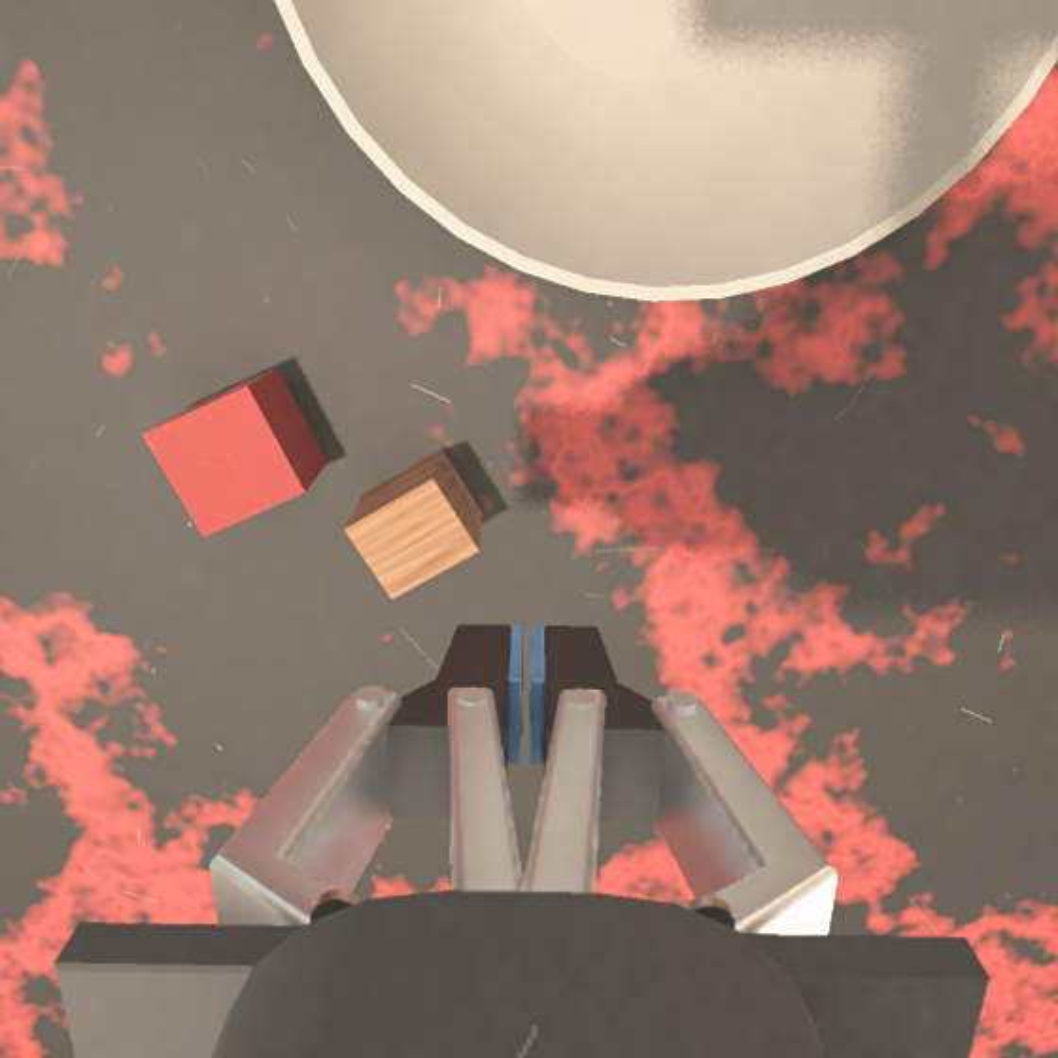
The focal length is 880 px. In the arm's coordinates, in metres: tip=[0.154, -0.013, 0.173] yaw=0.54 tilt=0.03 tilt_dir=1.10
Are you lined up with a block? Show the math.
Block: at (416, 524)
Where the gripper would land: (519, 493)
Offset right in the image: about -0.027 m
Offset up in the image: about 0.001 m
Image right, in the arm's axes = (cos(yaw), sin(yaw)) = (cos(0.54), sin(0.54)) = (0.858, 0.514)
Image up, in the arm's axes = (-sin(yaw), cos(yaw)) = (-0.514, 0.858)
Move = offset right * image right + offset up * image up = -0.027 * (0.858, 0.514) + 0.001 * (-0.514, 0.858) = (-0.024, -0.013) m
Target = tip + move = (0.154, -0.013) + (-0.024, -0.013) = (0.130, -0.026) m
Distance to move = sqrt((-0.024)^2 + (-0.013)^2) = 0.027 m
Lined up (within 0.02 m)? 0.027 >= 0.02, so no
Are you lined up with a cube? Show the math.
Cube: at (238, 452)
Where the gripper would land: (519, 493)
Offset right in the image: about -0.073 m
Offset up in the image: about 0.020 m
Image right, in the arm's axes = (cos(yaw), sin(yaw)) = (cos(0.54), sin(0.54)) = (0.858, 0.514)
Image up, in the arm's axes = (-sin(yaw), cos(yaw)) = (-0.514, 0.858)
Move = offset right * image right + offset up * image up = -0.073 * (0.858, 0.514) + 0.020 * (-0.514, 0.858) = (-0.073, -0.020) m
Target = tip + move = (0.154, -0.013) + (-0.073, -0.020) = (0.081, -0.033) m
Distance to move = sqrt((-0.073)^2 + (-0.020)^2) = 0.076 m
Lined up (within 0.02 m)? 0.076 >= 0.02, so no
